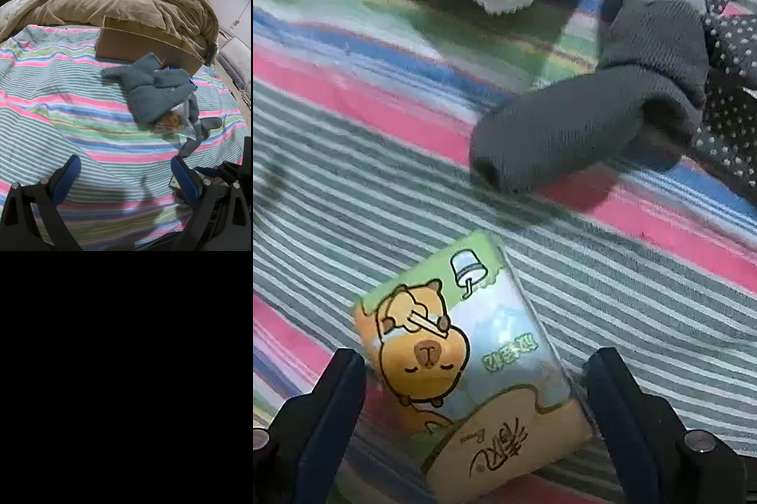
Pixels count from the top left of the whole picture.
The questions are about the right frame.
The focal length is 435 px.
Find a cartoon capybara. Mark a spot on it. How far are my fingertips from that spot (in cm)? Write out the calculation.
Where the fingertips would meet: pixel (478, 366), depth ≈ 12.9 cm
Cartoon capybara: pixel (422, 357), depth ≈ 10.6 cm
Forward = object depth − fingertip depth = 10.6 − 12.9 = -2.3 cm
Right of the fingertips ≈ -1.4 cm
Down from the fingertips ≈ -0.9 cm
Total distance = √(forward² + right² + down²) = √((-2.3)² + (-1.4)² + (-0.9)²) = 2.8 cm
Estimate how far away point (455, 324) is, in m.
0.106
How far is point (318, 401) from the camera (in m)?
0.085
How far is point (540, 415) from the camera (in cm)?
10.1
